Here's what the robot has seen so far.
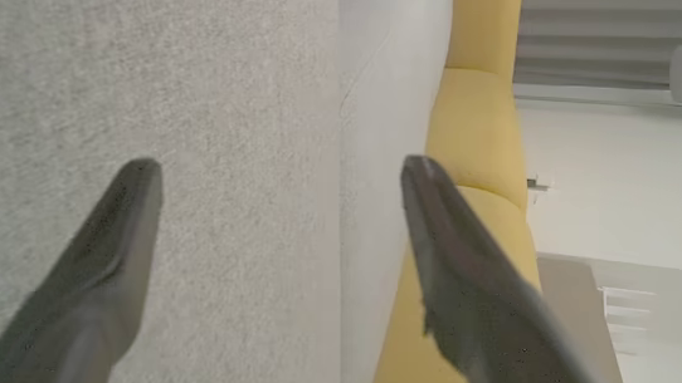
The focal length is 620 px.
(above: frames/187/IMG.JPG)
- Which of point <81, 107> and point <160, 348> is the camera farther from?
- point <160, 348>
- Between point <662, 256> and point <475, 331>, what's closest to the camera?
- point <475, 331>
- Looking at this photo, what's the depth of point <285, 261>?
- 276 mm
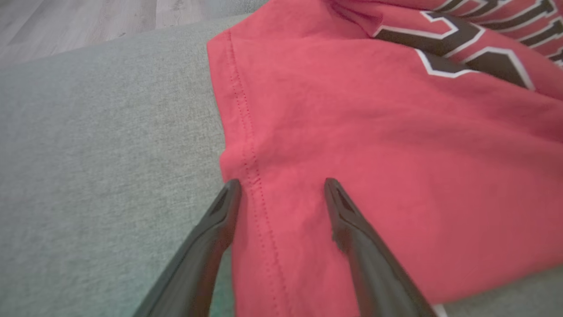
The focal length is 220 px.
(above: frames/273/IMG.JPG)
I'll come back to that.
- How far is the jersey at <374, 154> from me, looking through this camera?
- 108 mm
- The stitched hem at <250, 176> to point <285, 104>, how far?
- 46 mm
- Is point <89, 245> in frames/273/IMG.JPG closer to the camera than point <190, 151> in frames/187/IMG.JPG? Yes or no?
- yes
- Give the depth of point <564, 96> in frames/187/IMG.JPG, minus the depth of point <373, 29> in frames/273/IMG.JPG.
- 3485 mm
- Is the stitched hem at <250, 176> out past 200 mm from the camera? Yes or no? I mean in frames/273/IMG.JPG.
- no
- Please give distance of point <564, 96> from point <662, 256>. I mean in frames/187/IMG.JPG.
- 1699 mm
